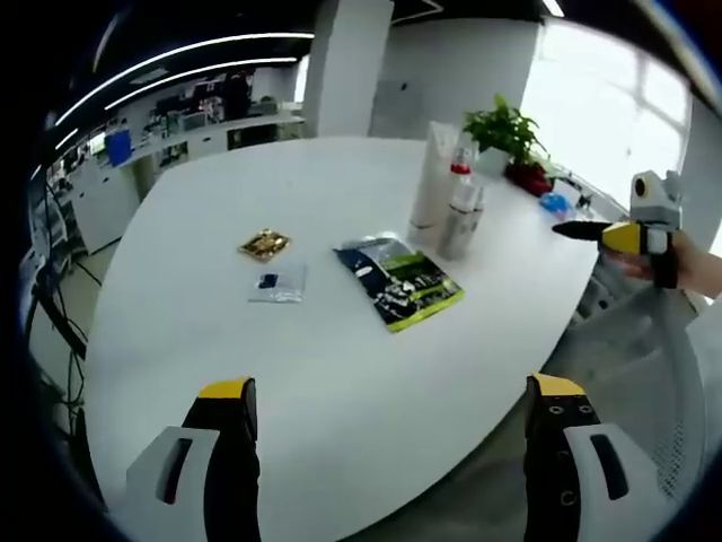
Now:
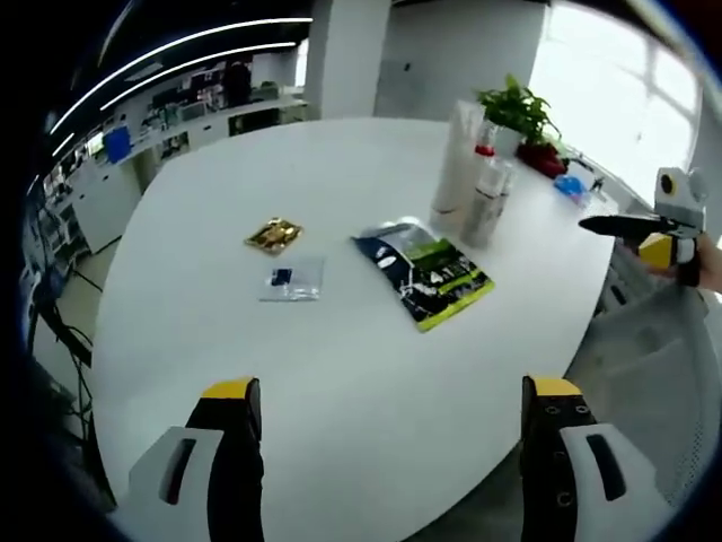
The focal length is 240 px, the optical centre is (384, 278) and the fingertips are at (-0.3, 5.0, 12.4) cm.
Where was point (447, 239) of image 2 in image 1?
[422, 252]
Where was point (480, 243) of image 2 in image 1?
[455, 256]
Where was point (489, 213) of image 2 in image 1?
[462, 227]
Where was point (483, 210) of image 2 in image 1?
[456, 224]
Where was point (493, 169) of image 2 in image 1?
[468, 187]
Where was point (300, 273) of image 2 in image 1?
[285, 278]
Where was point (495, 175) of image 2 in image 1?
[469, 192]
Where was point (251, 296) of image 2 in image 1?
[240, 297]
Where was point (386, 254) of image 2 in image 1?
[363, 264]
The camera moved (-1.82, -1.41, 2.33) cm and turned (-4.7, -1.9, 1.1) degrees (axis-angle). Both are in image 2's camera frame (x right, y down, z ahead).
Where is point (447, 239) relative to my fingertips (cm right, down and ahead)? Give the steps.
Same point in image 1: (422, 252)
Lens distortion: too large to triangulate
Depth ~ 31.7 cm
Right of the camera ~ 8.6 cm
Down from the camera ~ -5.2 cm
Offset = (right, down, depth) - fingertips = (8.6, -5.2, 31.7) - (-0.3, 5.0, 12.4) = (8.9, -10.2, 19.3) cm
If I closed now, would that point be between the fingertips? no
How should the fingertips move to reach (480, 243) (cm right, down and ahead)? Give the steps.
Same point in image 1: (455, 256)
Lens distortion: too large to triangulate
Depth ~ 31.9 cm
Right of the camera ~ 13.6 cm
Down from the camera ~ -5.0 cm
Offset = (right, down, depth) - fingertips = (13.6, -5.0, 31.9) - (-0.3, 5.0, 12.4) = (13.9, -10.0, 19.5) cm
If I closed now, would that point be between the fingertips? no
